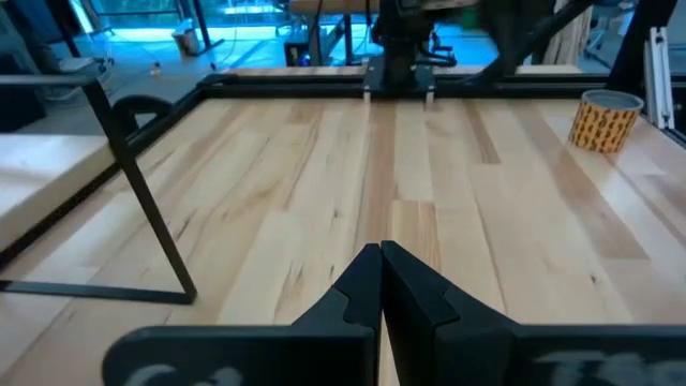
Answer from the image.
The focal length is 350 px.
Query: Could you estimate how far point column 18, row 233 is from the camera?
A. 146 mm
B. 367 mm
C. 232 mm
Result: A
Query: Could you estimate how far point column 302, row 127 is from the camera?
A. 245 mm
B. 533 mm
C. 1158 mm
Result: B
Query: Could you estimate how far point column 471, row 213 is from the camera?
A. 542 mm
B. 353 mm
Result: B
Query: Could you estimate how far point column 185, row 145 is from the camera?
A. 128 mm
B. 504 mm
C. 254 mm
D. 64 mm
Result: B
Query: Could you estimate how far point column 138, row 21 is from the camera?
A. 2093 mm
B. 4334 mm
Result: B
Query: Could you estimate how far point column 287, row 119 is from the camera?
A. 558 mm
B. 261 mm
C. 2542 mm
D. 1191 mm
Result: A
